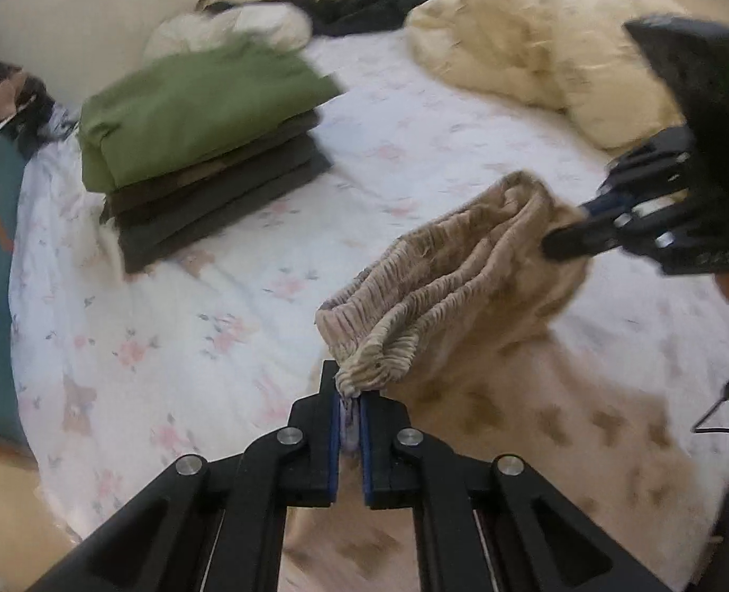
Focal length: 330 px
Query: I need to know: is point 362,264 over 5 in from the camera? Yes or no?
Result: yes
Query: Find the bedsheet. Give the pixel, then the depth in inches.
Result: 197,322, 10.8 in
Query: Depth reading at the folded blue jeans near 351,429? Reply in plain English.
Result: No folded blue jeans in view, so I can't say.
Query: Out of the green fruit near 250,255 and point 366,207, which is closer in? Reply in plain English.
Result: I can't find the green fruit in this picture.
